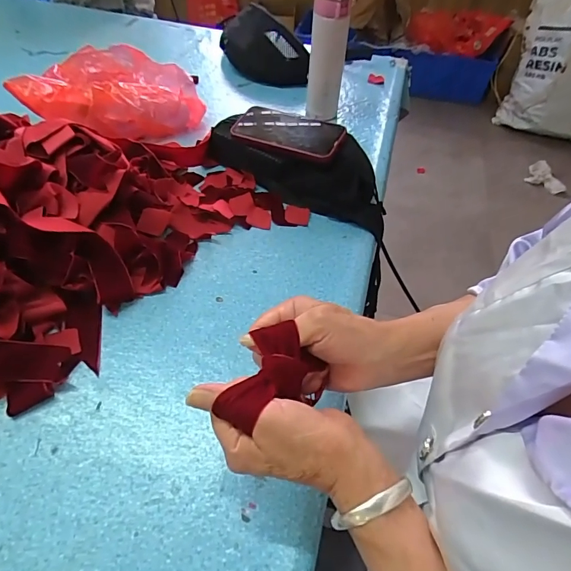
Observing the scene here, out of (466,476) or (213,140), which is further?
(213,140)

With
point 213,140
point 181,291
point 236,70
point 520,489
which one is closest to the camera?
point 520,489

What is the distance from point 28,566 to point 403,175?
5.716 feet

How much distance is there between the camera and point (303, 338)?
0.319 metres

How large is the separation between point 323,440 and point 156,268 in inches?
12.09

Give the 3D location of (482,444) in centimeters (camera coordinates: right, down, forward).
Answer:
(11.9, 9.5, 24.8)

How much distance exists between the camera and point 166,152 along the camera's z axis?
1.974 ft

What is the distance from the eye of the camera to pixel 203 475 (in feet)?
1.220

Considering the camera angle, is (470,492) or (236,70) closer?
(470,492)

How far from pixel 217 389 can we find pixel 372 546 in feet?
0.460

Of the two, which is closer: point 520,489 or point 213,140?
point 520,489

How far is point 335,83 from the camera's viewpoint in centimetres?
68.7

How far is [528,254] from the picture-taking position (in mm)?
283

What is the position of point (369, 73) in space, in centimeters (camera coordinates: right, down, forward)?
(18.2, -46.0, 84.8)

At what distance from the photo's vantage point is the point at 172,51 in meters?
0.869

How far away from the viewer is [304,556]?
33.8cm

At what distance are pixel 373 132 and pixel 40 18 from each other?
33.35 inches

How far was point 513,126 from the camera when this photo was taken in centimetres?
202.2

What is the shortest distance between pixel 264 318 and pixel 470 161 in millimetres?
1875

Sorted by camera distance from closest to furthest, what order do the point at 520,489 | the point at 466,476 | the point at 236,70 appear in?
the point at 520,489
the point at 466,476
the point at 236,70

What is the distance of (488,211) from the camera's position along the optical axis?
170.8 centimetres

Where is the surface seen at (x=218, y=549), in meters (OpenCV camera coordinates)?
(-0.055, 0.214, 0.342)

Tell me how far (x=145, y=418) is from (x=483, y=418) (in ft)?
0.984
